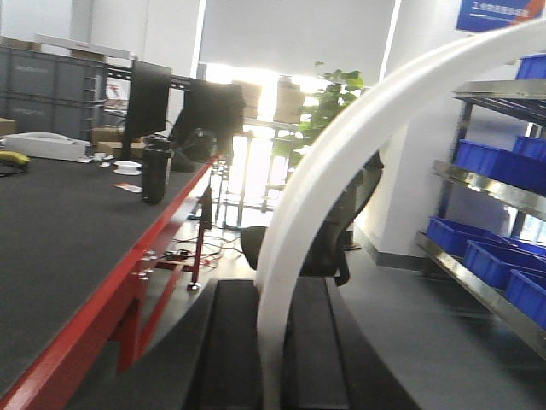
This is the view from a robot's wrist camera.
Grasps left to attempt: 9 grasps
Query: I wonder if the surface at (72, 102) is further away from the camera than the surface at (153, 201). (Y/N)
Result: Y.
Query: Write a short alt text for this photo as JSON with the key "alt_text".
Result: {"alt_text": "A workshop with a red-framed workbench, shelves of blue bins and a curved white object in the foreground"}
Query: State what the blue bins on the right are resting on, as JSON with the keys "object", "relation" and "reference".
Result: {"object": "blue bins", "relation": "on", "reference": "metal shelves"}
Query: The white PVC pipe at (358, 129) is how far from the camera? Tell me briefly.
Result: That's 0.09 m.
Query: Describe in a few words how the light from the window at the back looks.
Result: Very bright and overexposed
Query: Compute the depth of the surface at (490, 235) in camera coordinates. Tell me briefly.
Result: Approximately 2.72 m.
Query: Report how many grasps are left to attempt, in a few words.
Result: 9 grasps
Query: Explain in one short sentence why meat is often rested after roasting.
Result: Resting lets the juices settle so the meat stays moist when cut.
